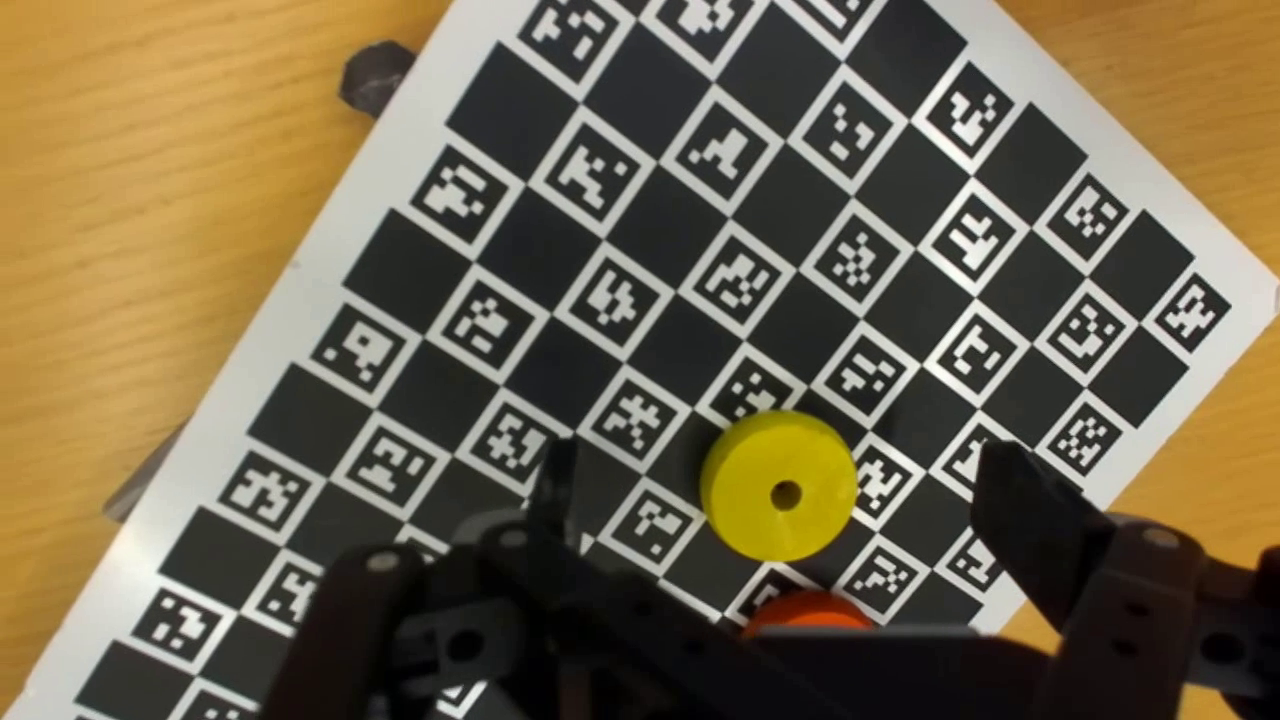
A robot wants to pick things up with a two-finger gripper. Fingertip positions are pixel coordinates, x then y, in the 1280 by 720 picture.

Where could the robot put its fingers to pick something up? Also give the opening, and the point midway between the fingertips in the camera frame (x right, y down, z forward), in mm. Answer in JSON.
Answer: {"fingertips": [[672, 546], [874, 407]], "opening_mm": 59, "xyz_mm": [31, 27, 177]}

